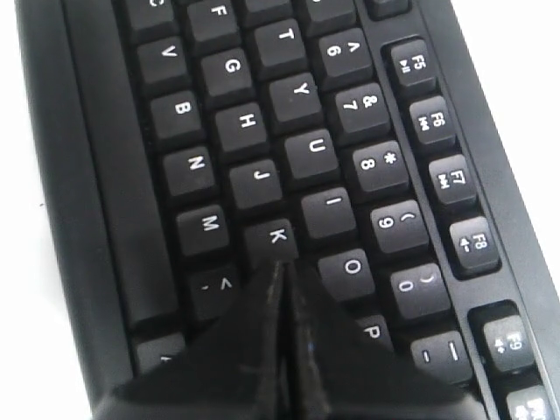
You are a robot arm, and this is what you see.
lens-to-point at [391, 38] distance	5.6in
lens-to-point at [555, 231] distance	5.9in
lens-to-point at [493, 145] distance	5.3in
